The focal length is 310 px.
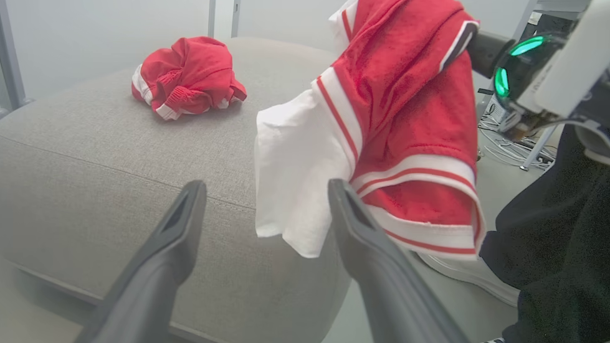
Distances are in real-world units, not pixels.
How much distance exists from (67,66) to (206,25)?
0.872 meters

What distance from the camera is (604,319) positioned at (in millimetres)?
419

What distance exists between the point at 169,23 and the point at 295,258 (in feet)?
3.763

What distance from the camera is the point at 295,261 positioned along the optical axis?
339 millimetres

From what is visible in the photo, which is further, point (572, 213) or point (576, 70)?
point (572, 213)

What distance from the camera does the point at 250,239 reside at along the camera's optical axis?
1.086ft

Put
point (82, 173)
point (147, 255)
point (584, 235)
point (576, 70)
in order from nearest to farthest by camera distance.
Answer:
point (147, 255), point (576, 70), point (82, 173), point (584, 235)

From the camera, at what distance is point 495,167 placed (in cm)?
134.2

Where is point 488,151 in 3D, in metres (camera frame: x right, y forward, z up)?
(0.836, 1.474, 0.094)

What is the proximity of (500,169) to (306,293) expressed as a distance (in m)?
1.285

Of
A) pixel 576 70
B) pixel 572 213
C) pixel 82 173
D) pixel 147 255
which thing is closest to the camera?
pixel 147 255

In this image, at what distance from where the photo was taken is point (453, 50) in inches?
6.84

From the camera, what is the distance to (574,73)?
5.55 inches

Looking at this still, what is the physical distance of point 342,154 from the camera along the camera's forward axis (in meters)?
0.208

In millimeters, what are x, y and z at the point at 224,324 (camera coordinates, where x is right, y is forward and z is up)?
(-100, 385, -190)

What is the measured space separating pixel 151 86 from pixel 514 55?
0.403 m

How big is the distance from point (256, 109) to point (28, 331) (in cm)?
50.4

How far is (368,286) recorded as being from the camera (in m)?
0.073

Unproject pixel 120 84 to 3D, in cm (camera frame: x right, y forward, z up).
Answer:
(-30.7, 46.8, 14.4)

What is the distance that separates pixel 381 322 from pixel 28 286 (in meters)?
0.687

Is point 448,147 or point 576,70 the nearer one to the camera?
point 576,70

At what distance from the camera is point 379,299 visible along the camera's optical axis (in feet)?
0.217

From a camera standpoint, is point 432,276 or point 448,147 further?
point 432,276
